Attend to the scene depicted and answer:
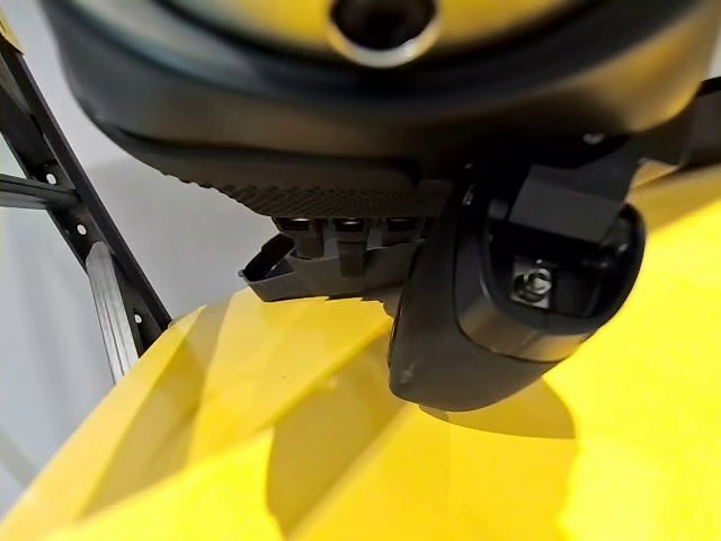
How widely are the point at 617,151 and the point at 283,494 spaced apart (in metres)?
0.121

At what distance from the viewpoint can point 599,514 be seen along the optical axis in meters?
0.075

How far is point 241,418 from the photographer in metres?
0.145

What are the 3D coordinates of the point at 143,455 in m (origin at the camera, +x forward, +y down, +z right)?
(0.145, 0.073, -0.099)

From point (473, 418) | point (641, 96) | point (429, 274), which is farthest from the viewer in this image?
point (473, 418)

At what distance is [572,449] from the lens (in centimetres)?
8.9

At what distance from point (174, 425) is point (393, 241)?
0.132m

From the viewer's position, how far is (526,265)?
0.060 m

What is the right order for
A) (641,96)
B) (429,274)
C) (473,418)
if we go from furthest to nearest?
(473,418) → (429,274) → (641,96)

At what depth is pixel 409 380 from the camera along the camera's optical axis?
92mm

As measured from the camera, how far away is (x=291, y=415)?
0.136m

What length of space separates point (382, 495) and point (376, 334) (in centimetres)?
7.3

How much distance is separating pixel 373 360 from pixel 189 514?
3.18 inches

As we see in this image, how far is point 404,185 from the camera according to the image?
0.064m

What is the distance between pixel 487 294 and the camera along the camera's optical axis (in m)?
0.060

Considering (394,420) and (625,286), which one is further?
(394,420)

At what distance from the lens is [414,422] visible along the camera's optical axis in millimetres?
112

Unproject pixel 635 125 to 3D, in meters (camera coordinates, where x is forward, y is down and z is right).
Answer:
(0.049, -0.022, 0.037)

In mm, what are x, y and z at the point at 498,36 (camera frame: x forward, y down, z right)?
(43, -31, 15)

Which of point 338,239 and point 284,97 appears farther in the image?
point 338,239

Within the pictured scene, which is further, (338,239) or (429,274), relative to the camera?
(338,239)

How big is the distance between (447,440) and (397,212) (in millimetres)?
70
